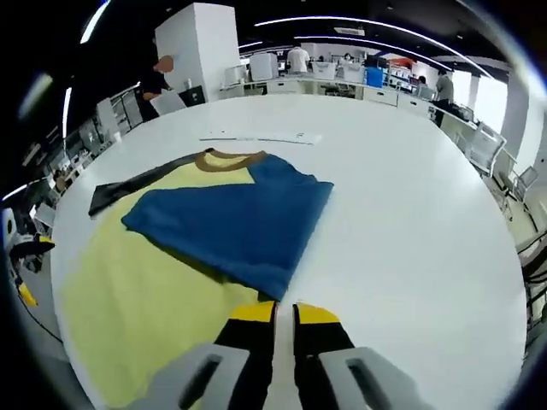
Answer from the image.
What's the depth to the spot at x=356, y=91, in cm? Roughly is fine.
313 cm
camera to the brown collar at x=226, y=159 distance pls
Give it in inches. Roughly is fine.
11 in
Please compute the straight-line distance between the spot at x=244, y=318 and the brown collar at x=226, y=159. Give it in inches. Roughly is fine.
11 in
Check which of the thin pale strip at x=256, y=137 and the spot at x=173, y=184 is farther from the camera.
The thin pale strip at x=256, y=137
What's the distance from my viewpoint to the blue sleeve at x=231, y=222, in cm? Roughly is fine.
19 cm
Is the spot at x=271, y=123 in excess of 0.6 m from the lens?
No
